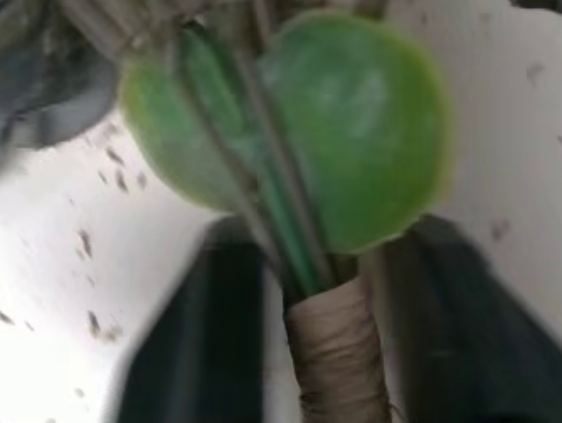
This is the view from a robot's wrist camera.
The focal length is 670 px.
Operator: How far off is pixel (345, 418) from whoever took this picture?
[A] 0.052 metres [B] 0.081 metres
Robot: [B]
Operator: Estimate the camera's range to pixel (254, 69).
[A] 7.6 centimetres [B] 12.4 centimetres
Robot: [A]
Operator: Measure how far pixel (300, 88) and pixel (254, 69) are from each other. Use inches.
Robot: 0.2 inches
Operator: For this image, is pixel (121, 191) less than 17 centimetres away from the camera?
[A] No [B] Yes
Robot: [B]
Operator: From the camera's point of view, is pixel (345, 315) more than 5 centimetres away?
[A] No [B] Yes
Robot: [B]
